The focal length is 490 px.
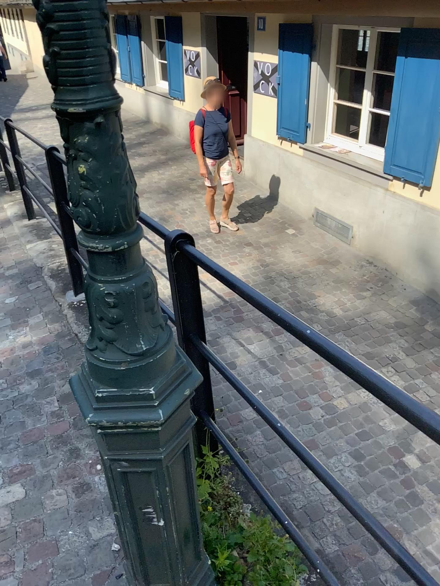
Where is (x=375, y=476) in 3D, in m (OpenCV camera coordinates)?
(0.98, 1.17, 3.10)

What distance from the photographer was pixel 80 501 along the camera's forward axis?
5.87ft

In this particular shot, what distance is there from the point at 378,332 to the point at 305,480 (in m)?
1.78

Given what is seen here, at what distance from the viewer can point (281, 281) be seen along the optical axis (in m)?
4.99

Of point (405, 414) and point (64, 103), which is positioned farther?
point (405, 414)

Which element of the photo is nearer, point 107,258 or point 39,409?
point 107,258

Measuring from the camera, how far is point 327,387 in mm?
3797

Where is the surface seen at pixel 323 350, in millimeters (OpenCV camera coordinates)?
(181, 105, 865)

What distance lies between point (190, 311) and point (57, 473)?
0.96 m

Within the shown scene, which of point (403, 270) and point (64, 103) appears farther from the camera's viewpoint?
point (403, 270)

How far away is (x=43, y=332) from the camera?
293 centimetres

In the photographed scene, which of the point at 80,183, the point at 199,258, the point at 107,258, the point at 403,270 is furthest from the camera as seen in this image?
the point at 403,270

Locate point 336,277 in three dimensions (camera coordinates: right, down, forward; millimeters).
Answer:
(1177, -146, 4949)

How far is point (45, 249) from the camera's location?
13.6ft

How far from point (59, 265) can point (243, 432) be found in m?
1.91

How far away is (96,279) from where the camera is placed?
833mm

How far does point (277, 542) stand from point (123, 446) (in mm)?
800

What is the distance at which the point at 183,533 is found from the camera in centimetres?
119

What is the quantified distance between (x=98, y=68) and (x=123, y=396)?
559 millimetres

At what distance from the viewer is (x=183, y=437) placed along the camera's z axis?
1076 mm

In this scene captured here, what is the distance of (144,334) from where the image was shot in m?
0.89

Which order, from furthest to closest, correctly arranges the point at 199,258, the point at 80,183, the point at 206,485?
the point at 206,485 > the point at 199,258 > the point at 80,183

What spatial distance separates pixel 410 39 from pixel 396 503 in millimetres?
3744
